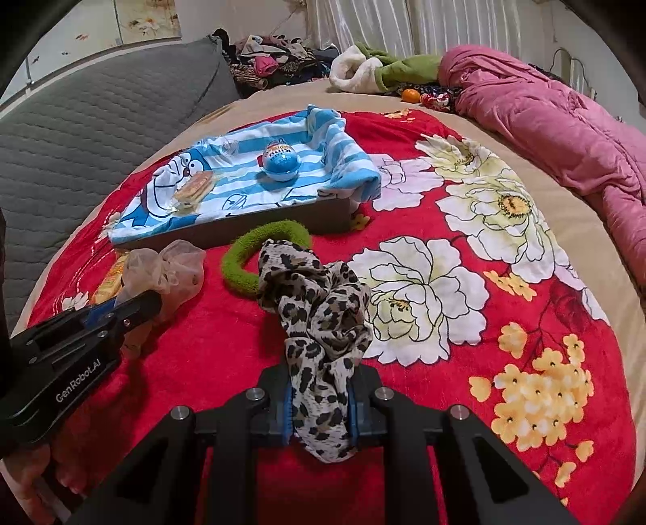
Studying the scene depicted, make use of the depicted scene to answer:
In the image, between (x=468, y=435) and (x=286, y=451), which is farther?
(x=286, y=451)

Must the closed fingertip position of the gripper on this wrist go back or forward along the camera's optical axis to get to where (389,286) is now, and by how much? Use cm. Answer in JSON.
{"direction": "forward", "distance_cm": 4.3}

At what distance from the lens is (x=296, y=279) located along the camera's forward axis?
0.103 metres

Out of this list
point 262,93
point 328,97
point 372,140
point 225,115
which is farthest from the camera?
point 262,93

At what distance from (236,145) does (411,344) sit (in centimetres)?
40.0

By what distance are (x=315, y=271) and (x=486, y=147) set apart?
47.5cm

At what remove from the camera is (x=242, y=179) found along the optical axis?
32.6 cm

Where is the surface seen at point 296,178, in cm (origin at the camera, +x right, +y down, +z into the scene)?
(-3.1, -13.0, 29.1)

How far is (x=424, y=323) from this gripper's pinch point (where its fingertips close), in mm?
68

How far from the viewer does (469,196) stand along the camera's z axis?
0.216 meters

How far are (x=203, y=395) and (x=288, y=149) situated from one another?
273mm

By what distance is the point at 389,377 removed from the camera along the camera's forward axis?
13.0cm

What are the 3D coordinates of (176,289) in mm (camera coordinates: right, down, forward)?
(-108, 5, 164)

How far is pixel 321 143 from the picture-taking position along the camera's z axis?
1.082ft

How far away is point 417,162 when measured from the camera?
28.8 cm

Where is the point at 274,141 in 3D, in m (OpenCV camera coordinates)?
(-0.076, -0.232, 0.357)

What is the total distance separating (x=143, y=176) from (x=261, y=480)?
697 millimetres

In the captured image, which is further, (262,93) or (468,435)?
(262,93)

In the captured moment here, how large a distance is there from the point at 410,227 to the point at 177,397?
0.728ft

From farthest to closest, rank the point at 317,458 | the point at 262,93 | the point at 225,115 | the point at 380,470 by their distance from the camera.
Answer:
the point at 262,93
the point at 225,115
the point at 380,470
the point at 317,458

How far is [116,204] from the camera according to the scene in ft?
1.233

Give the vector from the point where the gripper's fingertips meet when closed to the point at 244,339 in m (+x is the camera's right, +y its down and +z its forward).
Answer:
(-0.052, 0.002, 0.029)

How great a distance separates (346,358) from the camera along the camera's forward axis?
90mm

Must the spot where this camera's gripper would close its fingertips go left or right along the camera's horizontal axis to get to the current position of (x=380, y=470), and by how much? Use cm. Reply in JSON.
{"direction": "right", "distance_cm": 2.9}

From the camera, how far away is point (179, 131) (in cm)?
85.6

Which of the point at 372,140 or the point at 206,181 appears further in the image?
the point at 372,140
